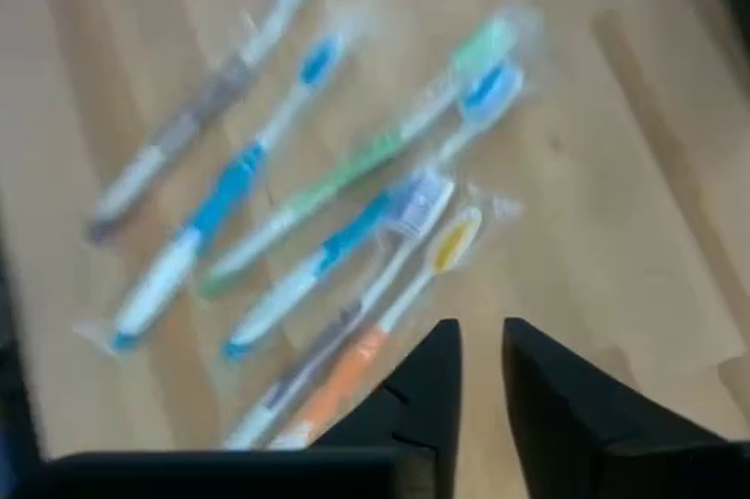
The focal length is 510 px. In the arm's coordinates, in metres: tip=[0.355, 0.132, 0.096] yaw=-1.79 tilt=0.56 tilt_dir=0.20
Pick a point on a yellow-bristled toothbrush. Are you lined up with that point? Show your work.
Yellow-bristled toothbrush: at (453, 240)
Spot straight below the gripper: (530, 337)
Error right in the picture ~ -0.032 m
Error up in the picture ~ 0.042 m
Picture right, in the arm's axes = (cos(yaw), sin(yaw)) = (cos(-1.79), sin(-1.79)) = (-0.217, -0.976)
Picture up, in the arm's axes = (-sin(yaw), cos(yaw)) = (0.976, -0.217)
Move = error right * picture right + error up * picture up = -0.032 * (-0.217, -0.976) + 0.042 * (0.976, -0.217) = (0.048, 0.022) m
Target = tip + move = (0.355, 0.132) + (0.048, 0.022) = (0.403, 0.154) m
Distance to move = sqrt(0.048**2 + 0.022**2) = 0.053 m
Lined up (within 0.02 m)? 0.053 >= 0.02, so no
